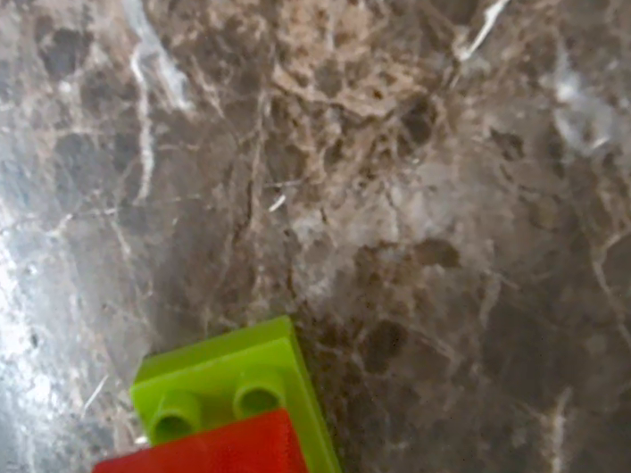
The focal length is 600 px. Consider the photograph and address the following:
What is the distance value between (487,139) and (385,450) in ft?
0.203

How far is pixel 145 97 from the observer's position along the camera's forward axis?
104mm

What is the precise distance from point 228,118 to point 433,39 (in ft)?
0.124

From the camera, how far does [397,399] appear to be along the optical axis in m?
0.125

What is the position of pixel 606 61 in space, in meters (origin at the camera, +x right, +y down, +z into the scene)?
(0.049, -0.028, 0.106)

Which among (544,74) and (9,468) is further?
(9,468)

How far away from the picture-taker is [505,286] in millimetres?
118

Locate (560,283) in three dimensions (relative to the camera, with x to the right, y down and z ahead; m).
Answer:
(0.045, 0.008, 0.118)

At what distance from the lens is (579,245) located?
0.116 meters

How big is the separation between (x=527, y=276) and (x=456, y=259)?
0.044ft

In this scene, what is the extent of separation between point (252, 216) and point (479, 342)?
1.95 inches

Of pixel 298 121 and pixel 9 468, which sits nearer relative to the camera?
pixel 298 121

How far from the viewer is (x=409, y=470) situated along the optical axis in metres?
0.130

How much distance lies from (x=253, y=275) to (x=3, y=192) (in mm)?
50

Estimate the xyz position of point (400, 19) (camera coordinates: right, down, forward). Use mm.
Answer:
(14, -35, 102)

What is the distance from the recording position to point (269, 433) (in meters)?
0.087

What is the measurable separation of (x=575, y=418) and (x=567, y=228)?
0.122ft

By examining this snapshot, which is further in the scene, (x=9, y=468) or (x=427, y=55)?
(x=9, y=468)

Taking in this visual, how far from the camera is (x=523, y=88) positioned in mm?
107

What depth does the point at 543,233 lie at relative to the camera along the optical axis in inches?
4.53

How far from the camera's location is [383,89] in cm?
10.6
